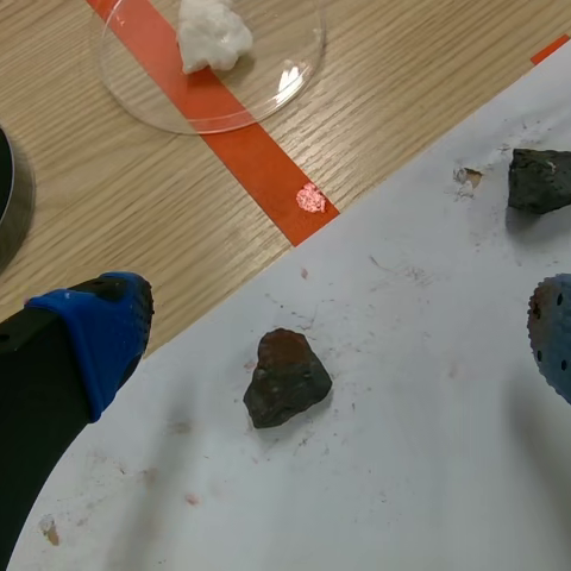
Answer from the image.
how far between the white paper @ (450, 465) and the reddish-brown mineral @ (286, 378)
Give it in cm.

5.5 cm

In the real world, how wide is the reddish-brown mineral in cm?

2.3 cm

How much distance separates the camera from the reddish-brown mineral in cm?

12.7 cm

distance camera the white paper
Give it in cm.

13.5 cm

